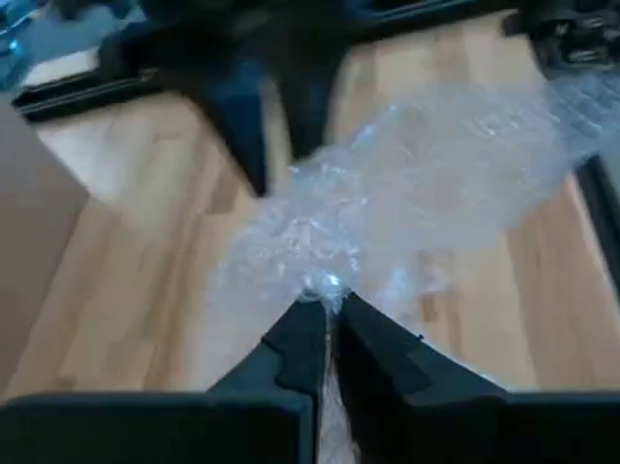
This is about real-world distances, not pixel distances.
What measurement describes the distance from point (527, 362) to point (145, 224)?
0.343 m

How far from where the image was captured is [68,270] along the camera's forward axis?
407 mm

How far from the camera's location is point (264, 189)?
21.1 centimetres

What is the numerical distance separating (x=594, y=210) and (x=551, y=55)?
0.172m

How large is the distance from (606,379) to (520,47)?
0.992 ft

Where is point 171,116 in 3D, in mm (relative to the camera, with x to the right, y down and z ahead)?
(-169, -141, 510)

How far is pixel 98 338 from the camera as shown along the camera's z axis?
348mm

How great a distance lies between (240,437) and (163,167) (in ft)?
1.504

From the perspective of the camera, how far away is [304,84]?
17.4 cm

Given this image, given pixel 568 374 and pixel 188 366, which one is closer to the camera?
pixel 568 374

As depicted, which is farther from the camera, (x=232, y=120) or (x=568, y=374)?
(x=568, y=374)

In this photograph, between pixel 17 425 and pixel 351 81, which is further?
pixel 351 81

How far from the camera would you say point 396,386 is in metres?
0.060

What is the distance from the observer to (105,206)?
0.448 meters

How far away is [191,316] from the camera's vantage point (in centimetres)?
33.4

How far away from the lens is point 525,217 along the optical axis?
0.981 feet

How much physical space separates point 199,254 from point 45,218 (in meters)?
0.171

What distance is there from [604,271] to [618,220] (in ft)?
0.134

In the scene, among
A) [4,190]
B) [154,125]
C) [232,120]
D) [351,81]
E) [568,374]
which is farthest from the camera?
[154,125]

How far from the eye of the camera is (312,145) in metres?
0.184

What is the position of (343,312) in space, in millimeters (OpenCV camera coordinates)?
(7, 17, 90)

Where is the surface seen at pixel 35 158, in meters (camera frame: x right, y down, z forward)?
(-0.266, -0.071, 0.396)

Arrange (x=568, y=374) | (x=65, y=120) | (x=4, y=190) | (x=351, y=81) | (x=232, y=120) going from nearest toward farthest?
(x=232, y=120), (x=568, y=374), (x=4, y=190), (x=351, y=81), (x=65, y=120)
